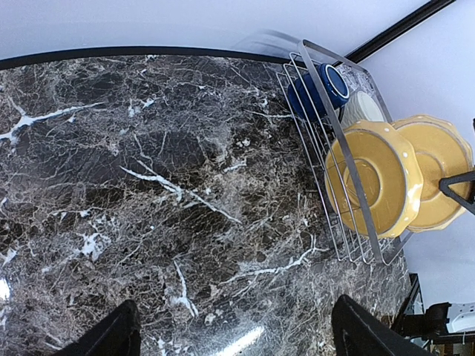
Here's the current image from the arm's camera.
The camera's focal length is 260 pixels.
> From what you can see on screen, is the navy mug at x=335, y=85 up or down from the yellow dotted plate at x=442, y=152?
Up
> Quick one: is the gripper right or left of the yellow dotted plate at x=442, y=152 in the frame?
Left
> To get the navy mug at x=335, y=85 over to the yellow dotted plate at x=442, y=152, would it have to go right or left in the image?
Right
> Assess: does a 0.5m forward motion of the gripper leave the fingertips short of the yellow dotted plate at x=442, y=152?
No
